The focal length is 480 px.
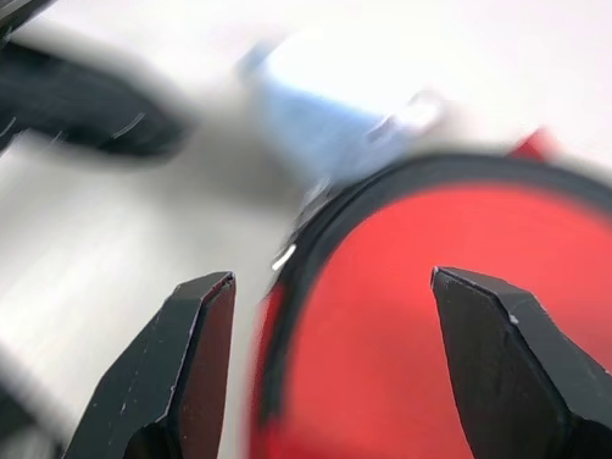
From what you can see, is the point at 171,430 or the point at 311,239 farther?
the point at 311,239

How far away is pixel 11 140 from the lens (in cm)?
17.1

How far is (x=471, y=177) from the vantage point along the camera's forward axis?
0.224 metres

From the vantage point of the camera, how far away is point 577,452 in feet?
0.202

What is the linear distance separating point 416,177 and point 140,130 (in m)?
0.124

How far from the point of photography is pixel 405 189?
22.3cm

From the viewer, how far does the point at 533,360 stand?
0.223 feet

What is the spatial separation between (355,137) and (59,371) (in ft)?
0.566

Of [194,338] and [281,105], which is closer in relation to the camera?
[194,338]

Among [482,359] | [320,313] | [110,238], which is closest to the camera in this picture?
[482,359]

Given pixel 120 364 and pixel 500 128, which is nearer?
pixel 120 364

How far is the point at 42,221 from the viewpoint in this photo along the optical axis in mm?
266

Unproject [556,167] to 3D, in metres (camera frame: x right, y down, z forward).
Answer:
(0.111, -0.027, 0.219)

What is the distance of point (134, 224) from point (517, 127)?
0.659 ft

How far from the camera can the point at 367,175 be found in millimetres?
223

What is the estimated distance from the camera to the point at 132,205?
260mm

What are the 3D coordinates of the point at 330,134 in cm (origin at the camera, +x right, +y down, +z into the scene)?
(1.0, -4.0, 20.7)

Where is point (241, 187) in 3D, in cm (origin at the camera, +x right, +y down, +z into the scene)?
(-3.4, -2.2, 25.4)

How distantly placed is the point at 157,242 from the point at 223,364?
0.171 meters

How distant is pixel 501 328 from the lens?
0.075m

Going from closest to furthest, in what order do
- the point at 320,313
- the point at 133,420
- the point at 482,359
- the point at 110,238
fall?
the point at 133,420, the point at 482,359, the point at 320,313, the point at 110,238

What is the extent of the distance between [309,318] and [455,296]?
100mm
